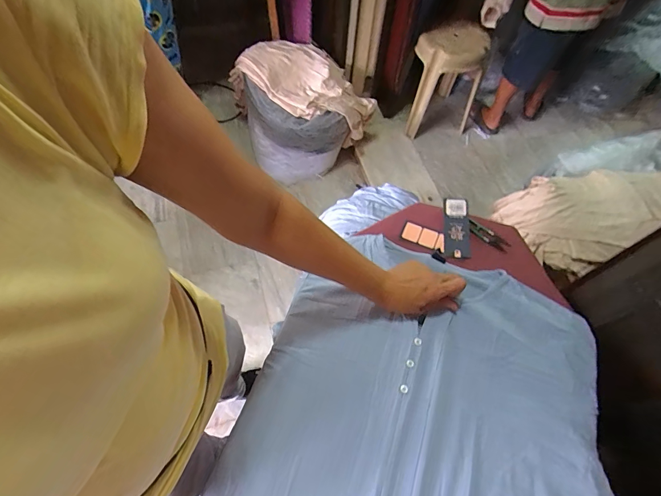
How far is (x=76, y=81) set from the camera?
0.646 feet

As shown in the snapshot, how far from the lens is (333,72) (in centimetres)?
155.2

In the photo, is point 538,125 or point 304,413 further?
point 538,125

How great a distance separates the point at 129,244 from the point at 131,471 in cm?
20.4

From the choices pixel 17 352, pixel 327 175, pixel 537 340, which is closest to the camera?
pixel 17 352

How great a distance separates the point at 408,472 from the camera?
46.4cm

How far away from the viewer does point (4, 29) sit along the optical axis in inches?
6.63

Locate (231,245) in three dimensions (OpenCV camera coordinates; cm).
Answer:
(-43.0, -1.1, 154.8)

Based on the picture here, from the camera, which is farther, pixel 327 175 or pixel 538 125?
pixel 538 125

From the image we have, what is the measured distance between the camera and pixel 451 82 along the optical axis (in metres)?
1.730

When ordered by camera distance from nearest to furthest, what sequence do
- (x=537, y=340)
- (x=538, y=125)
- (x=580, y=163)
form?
(x=537, y=340)
(x=580, y=163)
(x=538, y=125)

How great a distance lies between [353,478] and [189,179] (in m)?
0.421

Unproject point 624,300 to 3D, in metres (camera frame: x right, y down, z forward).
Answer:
(0.403, 0.072, 0.491)

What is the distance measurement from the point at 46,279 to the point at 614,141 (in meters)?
1.659

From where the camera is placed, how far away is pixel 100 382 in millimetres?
226

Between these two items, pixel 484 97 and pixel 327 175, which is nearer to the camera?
pixel 327 175

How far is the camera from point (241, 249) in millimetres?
1544

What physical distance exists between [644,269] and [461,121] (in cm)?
149.7

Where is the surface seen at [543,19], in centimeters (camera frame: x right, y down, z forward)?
(81.9, -87.8, 137.9)

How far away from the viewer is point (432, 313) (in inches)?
21.86

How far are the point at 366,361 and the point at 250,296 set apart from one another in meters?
1.005

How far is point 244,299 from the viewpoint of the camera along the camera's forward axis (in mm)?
1452

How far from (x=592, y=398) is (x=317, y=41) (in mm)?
1788
